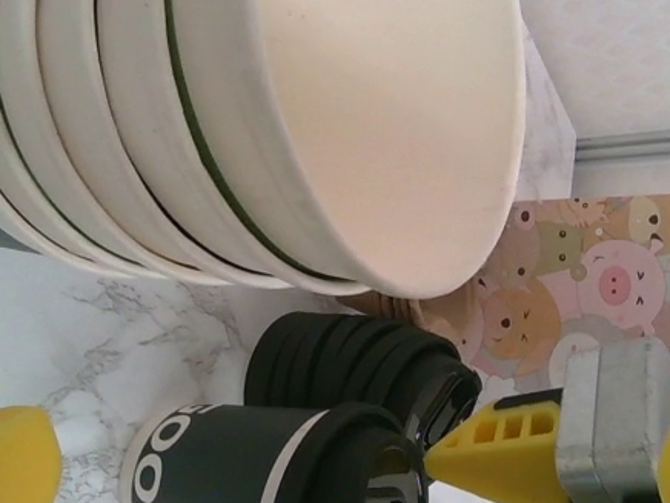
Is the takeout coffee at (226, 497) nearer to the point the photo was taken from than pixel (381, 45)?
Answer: Nope.
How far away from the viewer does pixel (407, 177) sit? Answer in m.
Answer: 0.136 metres.
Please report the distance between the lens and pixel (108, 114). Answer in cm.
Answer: 9.0 centimetres.
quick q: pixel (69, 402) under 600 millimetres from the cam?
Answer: Yep.
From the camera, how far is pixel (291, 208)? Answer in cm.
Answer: 7.9 centimetres.
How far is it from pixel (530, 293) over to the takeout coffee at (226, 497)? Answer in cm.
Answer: 28.6 centimetres.
